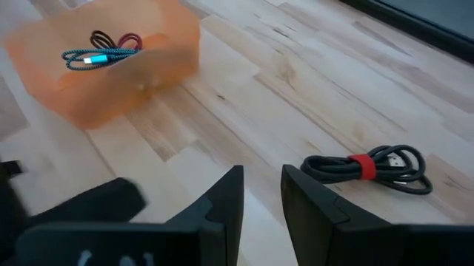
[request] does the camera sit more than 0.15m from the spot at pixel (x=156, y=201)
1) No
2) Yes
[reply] 2) Yes
